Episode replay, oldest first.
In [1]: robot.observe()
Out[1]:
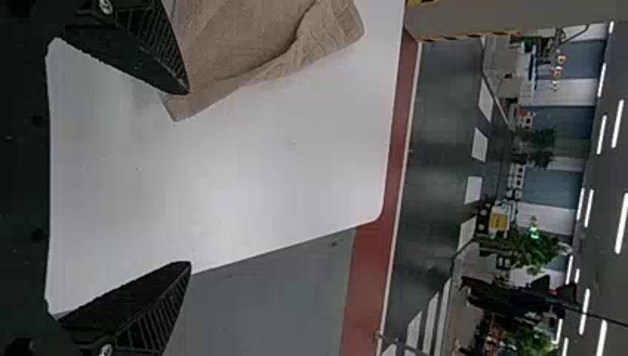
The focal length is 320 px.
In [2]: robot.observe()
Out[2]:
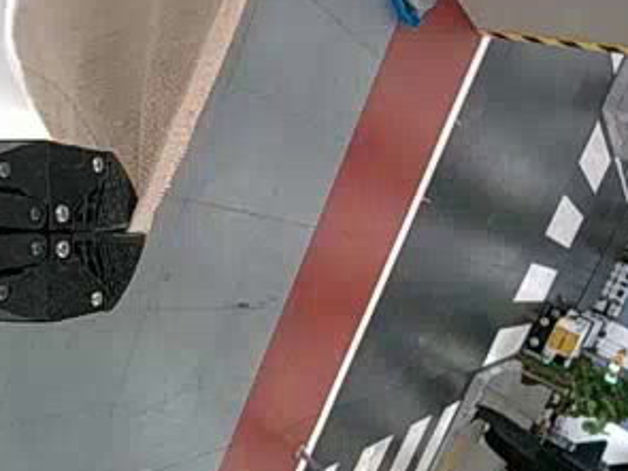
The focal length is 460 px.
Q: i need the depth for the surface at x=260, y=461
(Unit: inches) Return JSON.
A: {"result_in": 106.1}
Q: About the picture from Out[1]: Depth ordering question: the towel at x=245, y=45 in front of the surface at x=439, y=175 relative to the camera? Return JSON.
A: {"result": true}
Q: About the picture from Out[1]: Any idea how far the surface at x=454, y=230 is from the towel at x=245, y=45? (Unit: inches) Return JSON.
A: {"result_in": 235.3}
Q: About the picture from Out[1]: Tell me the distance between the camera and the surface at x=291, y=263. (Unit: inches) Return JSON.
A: {"result_in": 70.4}
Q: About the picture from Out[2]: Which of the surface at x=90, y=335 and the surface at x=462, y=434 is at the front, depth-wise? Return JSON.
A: {"result": "surface at x=90, y=335"}
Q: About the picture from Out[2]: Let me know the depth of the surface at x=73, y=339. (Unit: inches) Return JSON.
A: {"result_in": 57.6}
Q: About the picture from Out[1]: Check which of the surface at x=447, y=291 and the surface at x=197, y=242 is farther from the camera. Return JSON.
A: {"result": "surface at x=447, y=291"}
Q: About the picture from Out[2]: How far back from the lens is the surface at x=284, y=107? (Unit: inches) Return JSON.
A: {"result_in": 69.0}
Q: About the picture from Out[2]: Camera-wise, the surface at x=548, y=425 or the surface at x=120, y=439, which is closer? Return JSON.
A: {"result": "surface at x=120, y=439"}
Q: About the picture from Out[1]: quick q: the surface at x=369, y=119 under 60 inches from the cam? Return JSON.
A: {"result": true}
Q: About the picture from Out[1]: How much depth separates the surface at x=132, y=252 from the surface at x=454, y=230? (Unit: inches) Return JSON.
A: {"result_in": 212.5}
